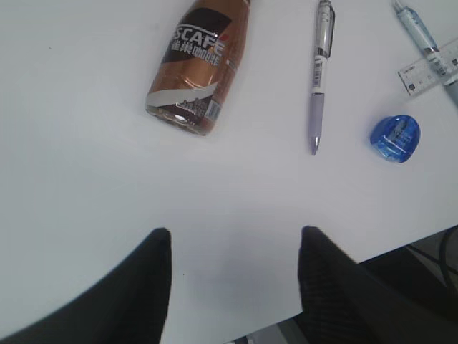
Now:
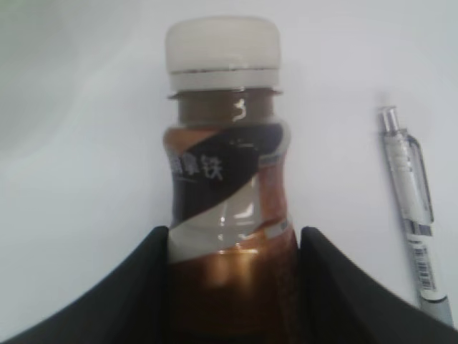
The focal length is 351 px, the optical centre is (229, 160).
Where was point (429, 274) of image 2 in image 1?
[319, 78]
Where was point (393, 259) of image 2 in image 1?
[304, 70]
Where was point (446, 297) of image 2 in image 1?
[324, 93]
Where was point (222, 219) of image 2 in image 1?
out of view
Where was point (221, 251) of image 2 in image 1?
out of view
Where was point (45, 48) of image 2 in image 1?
out of view
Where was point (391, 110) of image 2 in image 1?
out of view
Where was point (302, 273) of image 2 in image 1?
on the gripper
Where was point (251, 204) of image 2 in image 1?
out of view
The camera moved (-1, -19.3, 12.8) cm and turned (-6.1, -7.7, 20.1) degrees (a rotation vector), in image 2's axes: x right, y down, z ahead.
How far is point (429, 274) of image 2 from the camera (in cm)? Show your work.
Match in image 1: (319, 78)
Lens distortion: small
Corrected for the turn = (319, 78) rotated by (6.1, 7.7, -20.1) degrees = (331, -3)
Shift in y = -3 - 274 = -277 px
Pixels from centre = -3 - 160 = -163 px
Depth = (focal length * move down - pixels from centre * move ahead) / shift = (351 * (-19.3) - (-163) * 12.8) / (-277) = (-6774.3 - (-2086.4)) / (-277) = -4687.9 / (-277) = 16.9 cm
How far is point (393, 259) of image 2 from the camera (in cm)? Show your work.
Match in image 1: (304, 70)
Lens distortion: small
Corrected for the turn = (304, 70) rotated by (6.1, 7.7, -20.1) degrees = (312, -5)
Shift in y = -5 - 259 = -264 px
Pixels from centre = -5 - 160 = -165 px
Depth = (focal length * move down - pixels from centre * move ahead) / shift = (351 * (-19.3) - (-165) * 12.8) / (-264) = (-6774.3 - (-2112)) / (-264) = -4662.3 / (-264) = 17.7 cm
